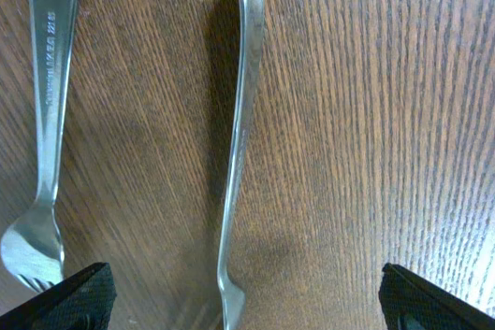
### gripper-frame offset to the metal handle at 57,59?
6.4 cm left; 6.2 cm up; 3.7 cm forward

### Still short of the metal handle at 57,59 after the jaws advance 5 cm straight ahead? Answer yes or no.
no

